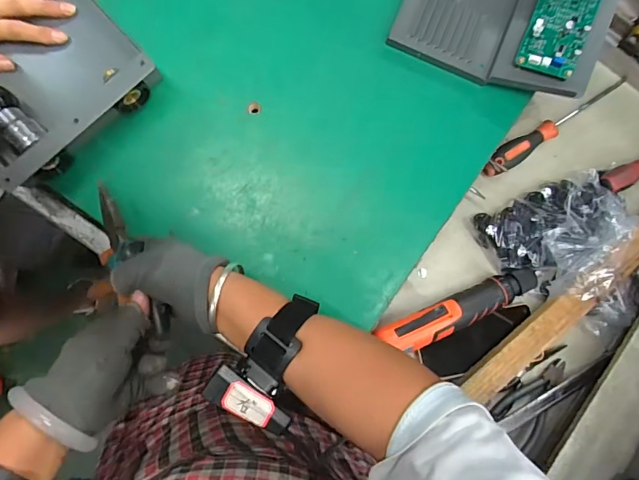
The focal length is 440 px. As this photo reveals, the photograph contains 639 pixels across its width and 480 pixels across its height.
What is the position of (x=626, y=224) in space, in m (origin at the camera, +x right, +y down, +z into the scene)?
(0.372, -0.018, 0.512)

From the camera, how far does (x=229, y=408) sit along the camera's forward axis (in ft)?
1.074

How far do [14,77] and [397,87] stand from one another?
0.404m

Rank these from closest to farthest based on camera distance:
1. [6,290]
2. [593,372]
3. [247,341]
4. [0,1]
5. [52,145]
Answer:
1. [247,341]
2. [52,145]
3. [0,1]
4. [593,372]
5. [6,290]

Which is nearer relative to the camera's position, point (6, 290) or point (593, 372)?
point (593, 372)

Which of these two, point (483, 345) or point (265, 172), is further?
point (483, 345)

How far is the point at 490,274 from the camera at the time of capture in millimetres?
555

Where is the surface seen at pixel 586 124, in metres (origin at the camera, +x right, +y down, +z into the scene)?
(0.362, -0.155, 0.579)

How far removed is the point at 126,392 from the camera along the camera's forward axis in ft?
1.164

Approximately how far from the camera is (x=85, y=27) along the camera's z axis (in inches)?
19.10

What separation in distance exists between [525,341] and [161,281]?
1.393ft

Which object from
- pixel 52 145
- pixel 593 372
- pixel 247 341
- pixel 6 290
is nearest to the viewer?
pixel 247 341

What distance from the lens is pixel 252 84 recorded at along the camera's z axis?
0.490m

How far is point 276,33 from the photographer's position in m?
0.492

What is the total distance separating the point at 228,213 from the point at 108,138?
146 millimetres

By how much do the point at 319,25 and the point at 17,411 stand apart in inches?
17.67

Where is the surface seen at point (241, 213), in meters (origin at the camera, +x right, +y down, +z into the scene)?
(-0.084, -0.029, 0.473)

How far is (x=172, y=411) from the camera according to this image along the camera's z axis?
0.506 metres

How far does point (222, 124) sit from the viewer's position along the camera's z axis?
0.484 m

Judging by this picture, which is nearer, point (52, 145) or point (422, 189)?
point (52, 145)

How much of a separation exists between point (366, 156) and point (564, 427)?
0.396 meters

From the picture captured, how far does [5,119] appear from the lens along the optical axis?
425 mm

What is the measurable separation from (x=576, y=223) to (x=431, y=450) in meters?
0.413
